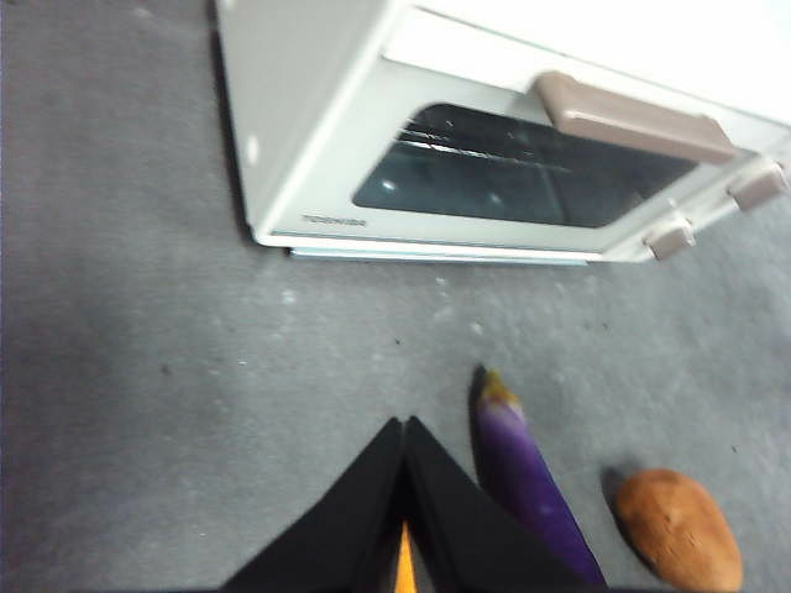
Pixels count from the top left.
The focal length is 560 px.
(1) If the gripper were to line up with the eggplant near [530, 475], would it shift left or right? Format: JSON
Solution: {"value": "right"}
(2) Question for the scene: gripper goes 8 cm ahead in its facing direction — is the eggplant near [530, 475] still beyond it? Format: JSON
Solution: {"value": true}
